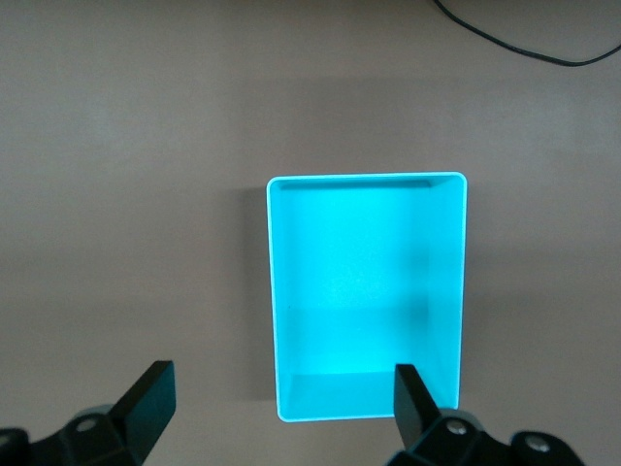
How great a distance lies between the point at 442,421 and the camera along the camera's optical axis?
0.108 metres

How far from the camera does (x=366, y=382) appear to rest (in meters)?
0.553

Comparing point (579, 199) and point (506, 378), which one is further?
point (506, 378)

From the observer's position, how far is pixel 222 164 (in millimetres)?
534

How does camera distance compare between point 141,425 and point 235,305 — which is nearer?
point 141,425

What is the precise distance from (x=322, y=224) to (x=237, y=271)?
0.144 meters

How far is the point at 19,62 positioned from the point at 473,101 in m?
0.628

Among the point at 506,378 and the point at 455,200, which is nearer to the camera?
the point at 455,200

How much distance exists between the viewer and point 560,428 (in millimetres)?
603

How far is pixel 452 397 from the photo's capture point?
19.22 inches

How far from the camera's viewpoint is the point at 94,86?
51.5 centimetres

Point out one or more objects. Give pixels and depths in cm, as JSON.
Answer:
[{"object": "turquoise bin", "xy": [367, 297], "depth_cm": 56.1}]

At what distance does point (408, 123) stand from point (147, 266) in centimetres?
43.3

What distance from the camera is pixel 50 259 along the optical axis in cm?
55.0

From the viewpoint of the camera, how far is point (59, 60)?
0.509 meters

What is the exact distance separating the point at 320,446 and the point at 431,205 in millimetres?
419

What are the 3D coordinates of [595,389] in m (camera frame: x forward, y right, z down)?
(0.596, 0.452, 0.249)

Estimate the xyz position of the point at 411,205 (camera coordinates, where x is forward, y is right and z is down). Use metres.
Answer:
(0.543, 0.143, -0.042)
